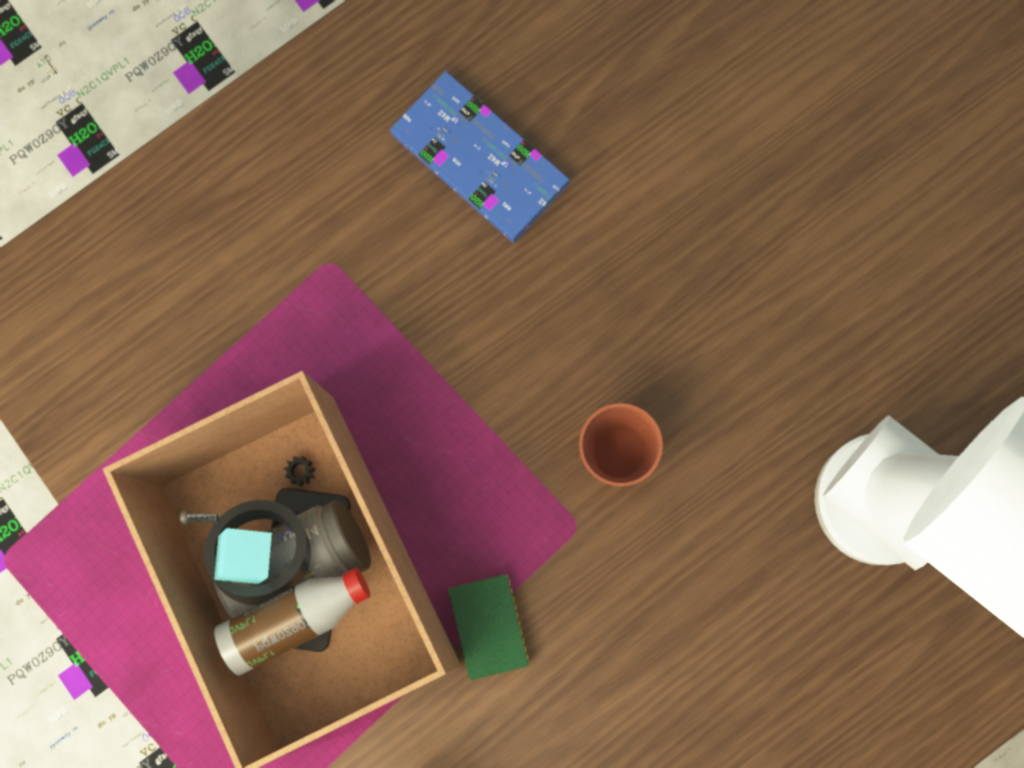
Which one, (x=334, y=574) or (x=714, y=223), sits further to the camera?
(x=714, y=223)

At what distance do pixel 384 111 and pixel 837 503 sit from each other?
618mm

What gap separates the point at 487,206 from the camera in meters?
1.51

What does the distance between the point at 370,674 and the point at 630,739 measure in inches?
10.36

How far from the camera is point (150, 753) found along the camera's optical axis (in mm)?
2105

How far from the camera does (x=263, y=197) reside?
5.058 feet

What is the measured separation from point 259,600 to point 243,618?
0.02 m

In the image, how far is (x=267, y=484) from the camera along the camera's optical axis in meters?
1.49

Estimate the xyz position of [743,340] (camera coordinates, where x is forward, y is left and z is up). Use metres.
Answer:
(1.495, -0.234, 0.044)

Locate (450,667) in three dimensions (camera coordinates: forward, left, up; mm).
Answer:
(1356, 56, -260)

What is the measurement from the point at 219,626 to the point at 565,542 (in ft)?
1.15

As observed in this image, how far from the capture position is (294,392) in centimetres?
138.0

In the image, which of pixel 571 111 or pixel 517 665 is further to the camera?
pixel 571 111

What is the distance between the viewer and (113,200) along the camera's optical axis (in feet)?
5.08

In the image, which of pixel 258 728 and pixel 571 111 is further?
pixel 571 111

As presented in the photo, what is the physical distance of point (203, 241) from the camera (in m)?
1.54

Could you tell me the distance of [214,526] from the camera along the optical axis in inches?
54.17
